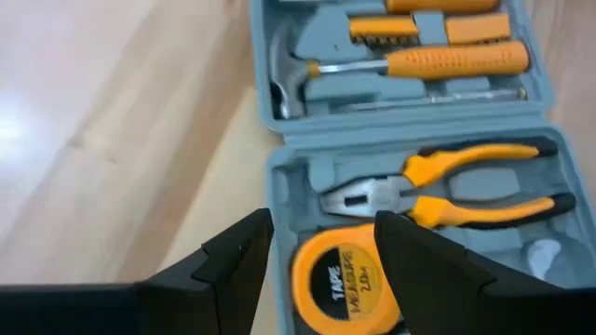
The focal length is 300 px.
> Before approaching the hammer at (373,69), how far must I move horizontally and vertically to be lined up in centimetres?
4.0 right, 5.0 up
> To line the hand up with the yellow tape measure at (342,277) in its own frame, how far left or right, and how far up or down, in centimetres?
1.3 right, 5.7 down
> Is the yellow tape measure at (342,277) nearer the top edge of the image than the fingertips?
no
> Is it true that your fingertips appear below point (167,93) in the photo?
yes
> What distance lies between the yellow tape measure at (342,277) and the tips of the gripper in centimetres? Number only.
7.0
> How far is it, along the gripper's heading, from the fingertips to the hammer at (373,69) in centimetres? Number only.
12.3
